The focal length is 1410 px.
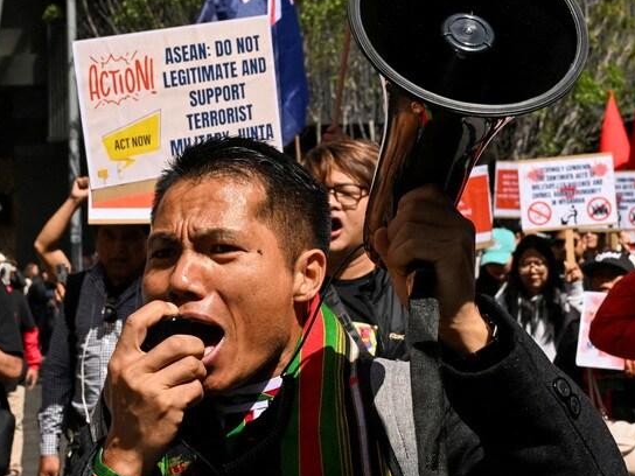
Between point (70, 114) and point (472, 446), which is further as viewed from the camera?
point (70, 114)

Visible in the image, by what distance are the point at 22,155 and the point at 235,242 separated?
36.4m

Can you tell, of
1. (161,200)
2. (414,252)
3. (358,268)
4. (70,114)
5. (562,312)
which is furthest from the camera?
(70,114)

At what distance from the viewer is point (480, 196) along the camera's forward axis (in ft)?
29.2

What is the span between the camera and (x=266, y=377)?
82.7 inches

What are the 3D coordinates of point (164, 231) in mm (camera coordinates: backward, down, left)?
(-2120, -10, 227)

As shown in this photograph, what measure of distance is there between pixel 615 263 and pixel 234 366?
6224 mm

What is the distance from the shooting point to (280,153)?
2236 mm

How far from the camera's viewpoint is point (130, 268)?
559 centimetres

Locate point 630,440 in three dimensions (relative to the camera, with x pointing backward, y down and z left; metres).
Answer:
(-6.65, 0.96, -1.48)

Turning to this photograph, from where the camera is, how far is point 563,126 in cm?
2666

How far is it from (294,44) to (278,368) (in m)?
5.40

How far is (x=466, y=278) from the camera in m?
1.84

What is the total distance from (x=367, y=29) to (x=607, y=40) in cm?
2560

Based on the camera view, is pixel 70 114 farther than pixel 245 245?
Yes

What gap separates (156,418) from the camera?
6.07 feet

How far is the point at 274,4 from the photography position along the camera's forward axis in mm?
7981

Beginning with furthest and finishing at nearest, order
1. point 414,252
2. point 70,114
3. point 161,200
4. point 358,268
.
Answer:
point 70,114 → point 358,268 → point 161,200 → point 414,252

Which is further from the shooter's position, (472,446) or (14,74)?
(14,74)

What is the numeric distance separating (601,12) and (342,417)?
25.0m

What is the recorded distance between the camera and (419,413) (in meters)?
1.99

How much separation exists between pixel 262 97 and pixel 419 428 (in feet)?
13.5

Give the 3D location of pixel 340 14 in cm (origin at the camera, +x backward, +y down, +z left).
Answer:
(-2323, -369, -38)
